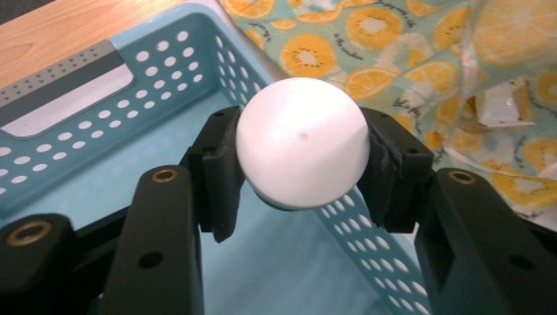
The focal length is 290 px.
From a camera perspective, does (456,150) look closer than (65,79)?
No

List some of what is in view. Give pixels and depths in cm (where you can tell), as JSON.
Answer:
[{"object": "round white bulb", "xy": [301, 141]}, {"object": "perforated light-blue plastic basket", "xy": [78, 143], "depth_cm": 21.1}]

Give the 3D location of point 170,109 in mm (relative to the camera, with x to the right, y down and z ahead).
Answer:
(-94, -42, 246)

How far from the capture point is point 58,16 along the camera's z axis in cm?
29.3

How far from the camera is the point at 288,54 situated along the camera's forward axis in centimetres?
24.8

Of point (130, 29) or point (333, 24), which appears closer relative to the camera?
point (130, 29)

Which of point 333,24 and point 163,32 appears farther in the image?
point 333,24

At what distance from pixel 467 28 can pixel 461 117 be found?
9.6 centimetres

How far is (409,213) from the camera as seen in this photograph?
0.083 meters

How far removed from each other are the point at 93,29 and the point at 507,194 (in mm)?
407

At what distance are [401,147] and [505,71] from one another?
150mm

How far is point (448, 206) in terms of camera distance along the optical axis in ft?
0.219

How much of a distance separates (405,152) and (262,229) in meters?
0.164

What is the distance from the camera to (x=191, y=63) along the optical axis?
22.0 centimetres

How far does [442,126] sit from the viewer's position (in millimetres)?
226

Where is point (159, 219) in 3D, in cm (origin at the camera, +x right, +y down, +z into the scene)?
(-2.6, 1.3, 6.2)

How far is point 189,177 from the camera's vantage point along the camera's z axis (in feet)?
0.252

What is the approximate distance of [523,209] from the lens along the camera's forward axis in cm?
21.2
